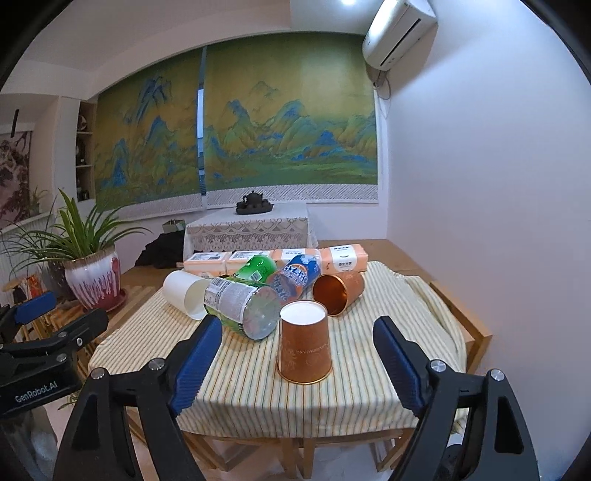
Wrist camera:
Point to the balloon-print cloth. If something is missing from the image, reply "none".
none

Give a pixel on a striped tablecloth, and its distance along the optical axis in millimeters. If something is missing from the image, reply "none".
259,389, 235 millimetres

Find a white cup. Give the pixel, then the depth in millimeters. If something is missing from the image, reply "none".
185,292, 341 millimetres

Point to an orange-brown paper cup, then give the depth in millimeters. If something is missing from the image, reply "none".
305,342, 230 millimetres

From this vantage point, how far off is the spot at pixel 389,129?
The camera is 1560 millimetres from the spot at pixel 389,129.

